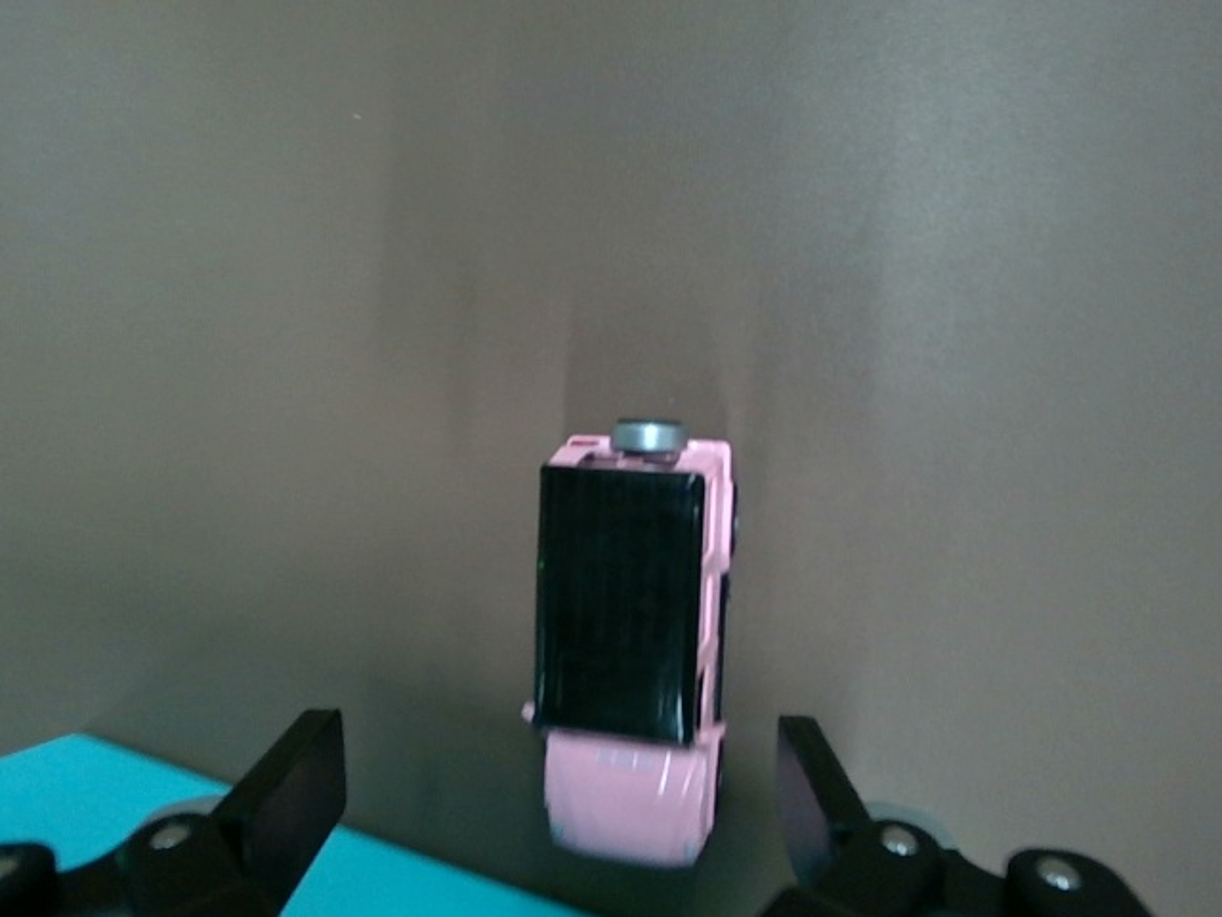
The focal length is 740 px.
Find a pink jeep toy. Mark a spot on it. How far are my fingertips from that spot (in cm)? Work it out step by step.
Where the fingertips would meet: pixel (567, 730), depth ≈ 16.4 cm
Pink jeep toy: pixel (638, 497), depth ≈ 18.5 cm
Forward = object depth - fingertip depth = 18.5 - 16.4 = 2.1 cm
Right of the fingertips ≈ 1.7 cm
Down from the fingertips ≈ -5.1 cm
Distance = √(forward² + right² + down²) = √(2.1² + 1.7² + (-5.1)²) = 5.8 cm
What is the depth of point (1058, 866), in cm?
9.6
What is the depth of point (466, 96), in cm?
23.7
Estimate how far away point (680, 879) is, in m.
0.236
